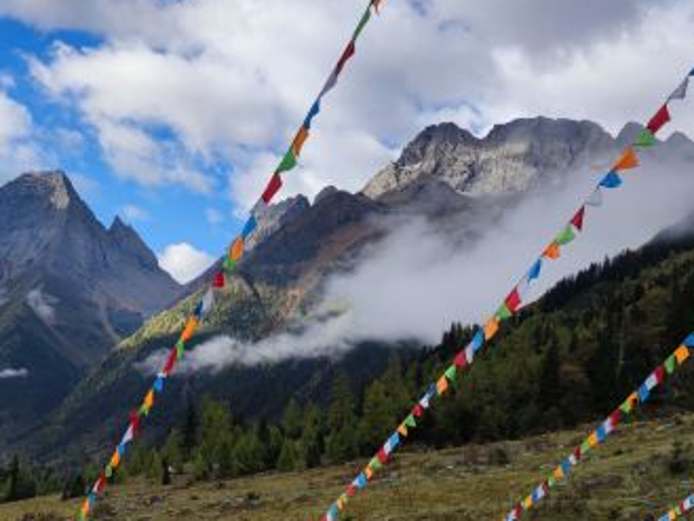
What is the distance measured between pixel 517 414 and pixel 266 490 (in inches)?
993

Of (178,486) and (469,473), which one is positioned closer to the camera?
(469,473)

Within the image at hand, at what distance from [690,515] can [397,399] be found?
178 ft

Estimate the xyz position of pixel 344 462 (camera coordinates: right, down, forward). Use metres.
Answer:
(-0.24, 15.67, 64.10)

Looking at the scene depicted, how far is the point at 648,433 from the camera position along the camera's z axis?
41.6 meters

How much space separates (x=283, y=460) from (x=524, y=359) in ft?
78.6

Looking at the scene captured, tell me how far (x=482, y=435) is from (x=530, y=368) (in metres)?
10.6

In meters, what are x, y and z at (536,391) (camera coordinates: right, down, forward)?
(15.33, 10.82, 70.49)

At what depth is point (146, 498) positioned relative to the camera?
52934mm

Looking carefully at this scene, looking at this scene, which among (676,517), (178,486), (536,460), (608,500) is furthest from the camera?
(178,486)

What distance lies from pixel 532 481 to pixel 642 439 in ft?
30.7

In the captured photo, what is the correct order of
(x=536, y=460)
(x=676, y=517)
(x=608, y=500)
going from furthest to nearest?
1. (x=536, y=460)
2. (x=608, y=500)
3. (x=676, y=517)

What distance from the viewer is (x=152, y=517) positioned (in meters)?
42.3

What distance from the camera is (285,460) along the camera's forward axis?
68928 millimetres

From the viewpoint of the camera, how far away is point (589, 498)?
25.8m

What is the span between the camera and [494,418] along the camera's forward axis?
6678cm

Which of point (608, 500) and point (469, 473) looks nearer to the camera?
point (608, 500)

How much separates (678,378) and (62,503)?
161 feet

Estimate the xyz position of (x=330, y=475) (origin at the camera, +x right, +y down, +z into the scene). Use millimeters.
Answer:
(-1129, 13707, 52613)

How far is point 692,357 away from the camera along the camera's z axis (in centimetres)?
7280

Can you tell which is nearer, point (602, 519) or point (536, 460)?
point (602, 519)

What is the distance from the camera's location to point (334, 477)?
50279 mm

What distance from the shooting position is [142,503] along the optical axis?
166ft
